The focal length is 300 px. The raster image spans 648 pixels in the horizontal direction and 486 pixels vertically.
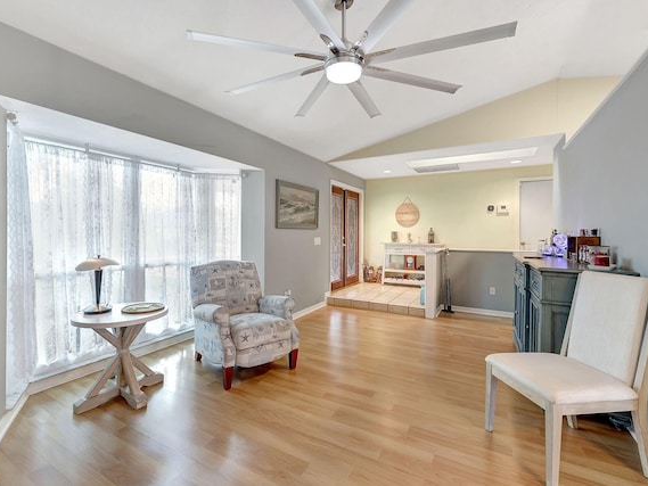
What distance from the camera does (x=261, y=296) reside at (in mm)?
3200

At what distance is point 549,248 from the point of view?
11.0ft

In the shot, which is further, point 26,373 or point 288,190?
point 288,190

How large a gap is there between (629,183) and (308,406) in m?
2.63

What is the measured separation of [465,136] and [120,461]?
15.5 ft

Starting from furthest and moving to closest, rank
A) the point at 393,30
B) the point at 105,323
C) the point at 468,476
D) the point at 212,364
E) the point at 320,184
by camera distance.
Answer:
the point at 320,184
the point at 212,364
the point at 393,30
the point at 105,323
the point at 468,476

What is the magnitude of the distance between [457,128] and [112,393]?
476 centimetres

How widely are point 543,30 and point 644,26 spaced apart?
77 cm

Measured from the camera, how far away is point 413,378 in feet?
8.92

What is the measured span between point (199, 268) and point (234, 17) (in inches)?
81.5

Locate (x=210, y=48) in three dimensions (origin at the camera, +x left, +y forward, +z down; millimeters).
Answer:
(853, 2236, -1452)

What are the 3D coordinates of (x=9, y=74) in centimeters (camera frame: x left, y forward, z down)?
(188, 175, -101)

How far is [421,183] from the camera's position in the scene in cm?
633

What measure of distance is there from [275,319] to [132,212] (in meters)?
1.82

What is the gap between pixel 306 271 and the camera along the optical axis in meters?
4.82

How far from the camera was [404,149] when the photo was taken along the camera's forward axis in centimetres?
452

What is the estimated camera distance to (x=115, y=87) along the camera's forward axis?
7.47 ft

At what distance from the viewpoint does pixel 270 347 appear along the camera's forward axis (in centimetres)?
267

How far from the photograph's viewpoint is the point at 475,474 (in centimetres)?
164

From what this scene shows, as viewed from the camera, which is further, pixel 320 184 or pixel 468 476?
pixel 320 184

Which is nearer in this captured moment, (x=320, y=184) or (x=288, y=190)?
(x=288, y=190)

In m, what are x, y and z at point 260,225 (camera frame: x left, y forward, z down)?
(0.84, 3.94, -0.22)

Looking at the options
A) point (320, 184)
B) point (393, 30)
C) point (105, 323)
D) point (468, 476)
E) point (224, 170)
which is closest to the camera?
point (468, 476)
